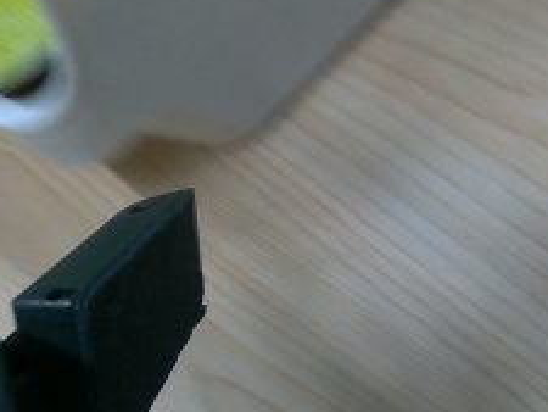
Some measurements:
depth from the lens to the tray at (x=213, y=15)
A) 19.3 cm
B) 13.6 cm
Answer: B
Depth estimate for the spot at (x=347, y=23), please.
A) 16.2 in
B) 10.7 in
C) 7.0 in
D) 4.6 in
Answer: C
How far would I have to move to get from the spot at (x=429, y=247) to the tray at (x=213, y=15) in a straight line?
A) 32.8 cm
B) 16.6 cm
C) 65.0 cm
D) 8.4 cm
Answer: D
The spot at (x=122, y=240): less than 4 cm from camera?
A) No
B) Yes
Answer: A
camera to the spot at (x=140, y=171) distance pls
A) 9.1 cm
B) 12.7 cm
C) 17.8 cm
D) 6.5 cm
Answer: C
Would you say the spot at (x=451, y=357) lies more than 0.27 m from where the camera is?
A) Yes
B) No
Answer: B
